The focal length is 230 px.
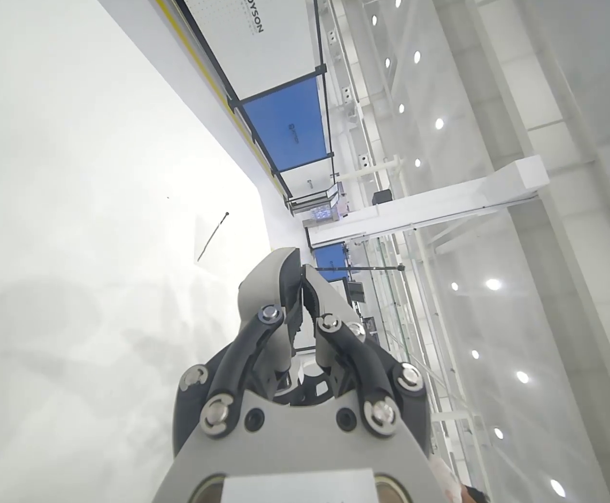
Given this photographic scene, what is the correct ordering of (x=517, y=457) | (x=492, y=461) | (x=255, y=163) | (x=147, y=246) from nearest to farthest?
(x=147, y=246) → (x=255, y=163) → (x=517, y=457) → (x=492, y=461)

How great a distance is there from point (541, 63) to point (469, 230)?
2235 mm

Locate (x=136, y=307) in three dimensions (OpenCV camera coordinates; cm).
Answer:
(-17.6, 5.8, 21.9)

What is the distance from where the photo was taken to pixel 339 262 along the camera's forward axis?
3988 mm

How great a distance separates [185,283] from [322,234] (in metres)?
3.720

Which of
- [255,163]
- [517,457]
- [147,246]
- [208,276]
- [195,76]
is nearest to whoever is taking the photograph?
[147,246]

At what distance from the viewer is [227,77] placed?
6.503 feet

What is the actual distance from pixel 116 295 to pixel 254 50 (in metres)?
2.320

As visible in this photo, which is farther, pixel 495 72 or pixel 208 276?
pixel 495 72

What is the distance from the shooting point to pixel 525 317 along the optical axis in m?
2.921

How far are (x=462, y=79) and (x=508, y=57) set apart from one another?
2.836ft

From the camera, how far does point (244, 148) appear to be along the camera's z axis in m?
2.321

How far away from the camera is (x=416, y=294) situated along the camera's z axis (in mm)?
5060

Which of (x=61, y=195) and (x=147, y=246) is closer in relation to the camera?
(x=61, y=195)

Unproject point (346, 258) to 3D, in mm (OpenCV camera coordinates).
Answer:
(815, 154, 4228)

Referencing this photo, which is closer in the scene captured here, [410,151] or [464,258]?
[464,258]

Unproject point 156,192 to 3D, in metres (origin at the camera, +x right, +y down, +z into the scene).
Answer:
(-0.197, -0.077, 0.288)

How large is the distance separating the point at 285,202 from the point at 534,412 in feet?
15.391

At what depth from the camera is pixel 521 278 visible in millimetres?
2941

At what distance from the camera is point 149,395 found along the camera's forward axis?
0.676ft

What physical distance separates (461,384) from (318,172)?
4.899 m

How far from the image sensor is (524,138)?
2651 millimetres

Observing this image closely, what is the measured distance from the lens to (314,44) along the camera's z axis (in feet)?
6.003
